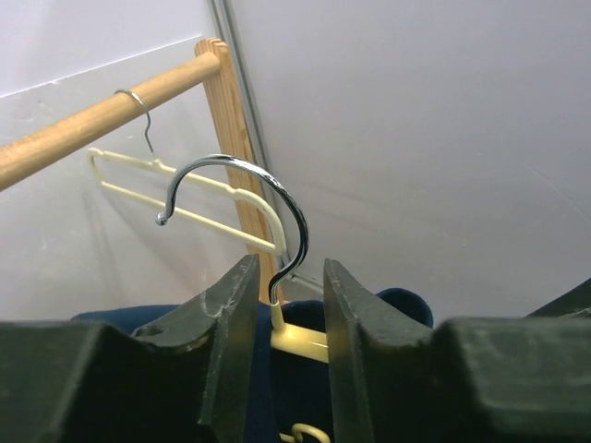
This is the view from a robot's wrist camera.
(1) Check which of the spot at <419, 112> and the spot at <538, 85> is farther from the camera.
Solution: the spot at <419, 112>
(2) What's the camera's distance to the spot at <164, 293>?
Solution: 72 centimetres
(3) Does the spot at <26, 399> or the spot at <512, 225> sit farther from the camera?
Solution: the spot at <512, 225>
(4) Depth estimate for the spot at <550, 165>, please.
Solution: 46 centimetres
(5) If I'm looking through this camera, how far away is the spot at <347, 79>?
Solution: 57 centimetres
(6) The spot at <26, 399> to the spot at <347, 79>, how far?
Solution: 60 centimetres
